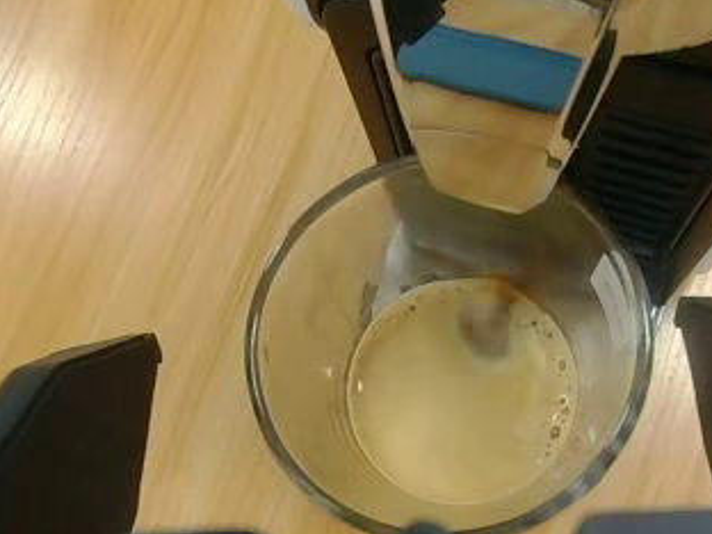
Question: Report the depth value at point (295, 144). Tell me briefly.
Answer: 26.4 centimetres or so.

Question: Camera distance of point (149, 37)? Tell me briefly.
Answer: Estimated at 29.3 centimetres.

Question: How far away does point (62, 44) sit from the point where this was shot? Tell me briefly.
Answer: Roughly 30.0 centimetres.

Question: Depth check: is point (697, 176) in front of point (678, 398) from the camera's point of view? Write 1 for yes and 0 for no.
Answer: 1

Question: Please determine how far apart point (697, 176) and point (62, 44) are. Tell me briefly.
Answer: Approximately 26.0 centimetres.

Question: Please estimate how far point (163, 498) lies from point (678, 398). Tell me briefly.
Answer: Looks like 17.5 centimetres.

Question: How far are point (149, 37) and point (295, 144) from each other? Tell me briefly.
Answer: ~7.8 centimetres

